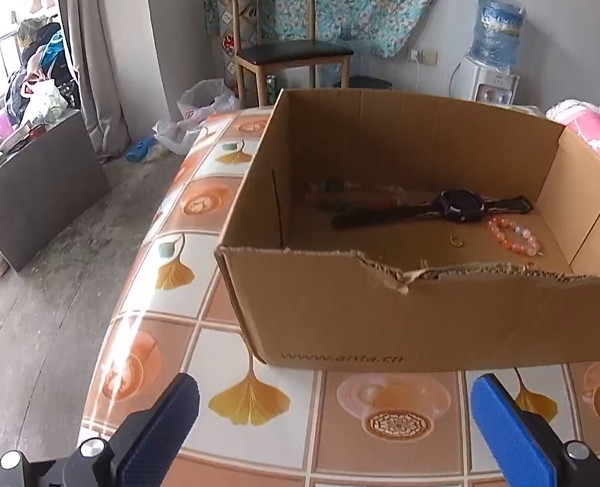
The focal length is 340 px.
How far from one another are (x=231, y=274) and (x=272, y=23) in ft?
6.274

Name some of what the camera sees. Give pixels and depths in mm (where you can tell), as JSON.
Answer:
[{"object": "open cardboard box", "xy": [441, 318], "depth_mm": 160}, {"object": "water dispenser", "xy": [493, 54]}, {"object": "multicoloured bead strand", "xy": [348, 190]}, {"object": "grey cabinet", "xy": [34, 191]}, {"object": "black watch", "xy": [460, 206], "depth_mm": 310}, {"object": "pink bead bracelet", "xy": [515, 238]}]

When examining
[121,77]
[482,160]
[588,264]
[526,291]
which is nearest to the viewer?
[526,291]

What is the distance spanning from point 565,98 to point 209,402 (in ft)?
7.833

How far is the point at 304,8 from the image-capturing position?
150.7 cm

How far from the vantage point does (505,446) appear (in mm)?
69

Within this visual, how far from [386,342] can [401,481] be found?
8.8 cm

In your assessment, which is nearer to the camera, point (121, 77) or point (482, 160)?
point (482, 160)

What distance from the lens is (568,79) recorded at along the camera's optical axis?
1.412 m

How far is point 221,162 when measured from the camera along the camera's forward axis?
424 millimetres

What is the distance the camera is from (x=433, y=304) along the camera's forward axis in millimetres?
152

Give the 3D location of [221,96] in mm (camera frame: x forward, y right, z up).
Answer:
(1545, -397, 735)

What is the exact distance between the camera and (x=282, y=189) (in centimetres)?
28.5

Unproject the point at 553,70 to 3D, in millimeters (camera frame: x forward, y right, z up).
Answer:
(1413, 1462, 1124)

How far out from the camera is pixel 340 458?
0.562ft

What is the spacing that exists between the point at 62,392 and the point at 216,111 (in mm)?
1274

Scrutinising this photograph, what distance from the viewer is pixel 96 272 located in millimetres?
980

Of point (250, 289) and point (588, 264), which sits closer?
point (250, 289)
